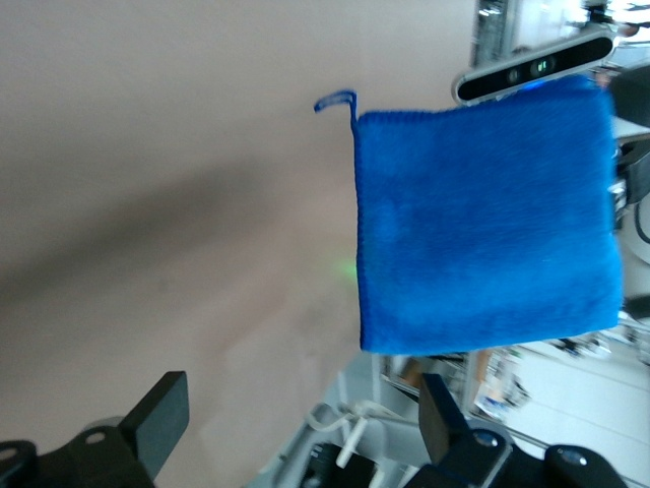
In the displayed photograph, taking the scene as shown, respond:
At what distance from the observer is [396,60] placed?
99.1 centimetres

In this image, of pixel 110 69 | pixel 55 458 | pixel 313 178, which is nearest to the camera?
pixel 55 458

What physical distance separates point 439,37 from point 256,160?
2.797 feet

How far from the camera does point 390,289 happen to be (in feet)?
0.660

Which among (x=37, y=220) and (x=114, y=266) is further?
(x=114, y=266)

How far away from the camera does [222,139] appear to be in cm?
58.7

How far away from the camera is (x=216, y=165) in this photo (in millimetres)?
587

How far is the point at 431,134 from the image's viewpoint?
0.200 m

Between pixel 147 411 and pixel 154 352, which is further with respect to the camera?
pixel 154 352

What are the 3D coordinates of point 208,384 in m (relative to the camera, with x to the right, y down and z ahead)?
(-0.202, 0.230, 0.662)

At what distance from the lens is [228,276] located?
65.2 cm

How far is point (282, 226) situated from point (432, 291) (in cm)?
56.7

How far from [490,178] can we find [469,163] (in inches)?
0.49

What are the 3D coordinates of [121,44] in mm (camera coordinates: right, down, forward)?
(-234, -231, 442)

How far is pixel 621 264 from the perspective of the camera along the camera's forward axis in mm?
194

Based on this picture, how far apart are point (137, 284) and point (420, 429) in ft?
1.532

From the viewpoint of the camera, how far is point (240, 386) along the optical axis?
73.2cm

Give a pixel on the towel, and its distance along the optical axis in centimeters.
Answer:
(488,218), 19.5 centimeters
